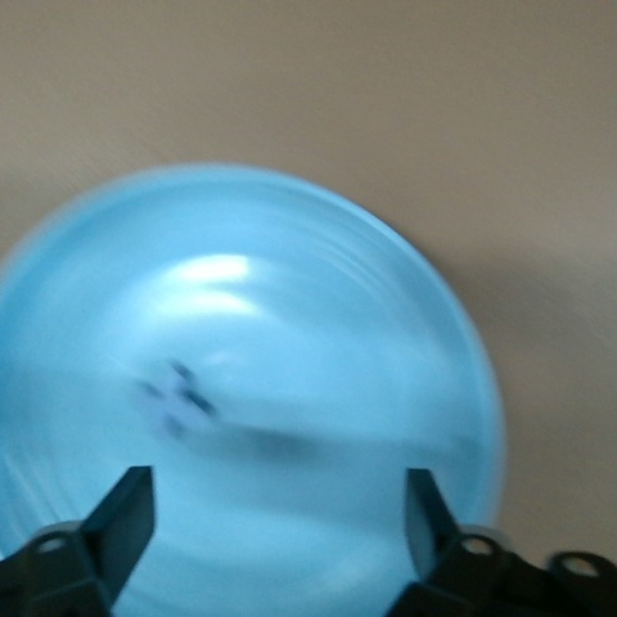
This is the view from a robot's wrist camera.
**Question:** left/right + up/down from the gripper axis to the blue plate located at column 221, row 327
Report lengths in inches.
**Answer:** 0.9in left, then 2.1in up.

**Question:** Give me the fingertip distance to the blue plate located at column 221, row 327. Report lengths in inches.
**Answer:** 2.7in.

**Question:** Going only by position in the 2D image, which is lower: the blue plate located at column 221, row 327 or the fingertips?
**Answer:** The fingertips.

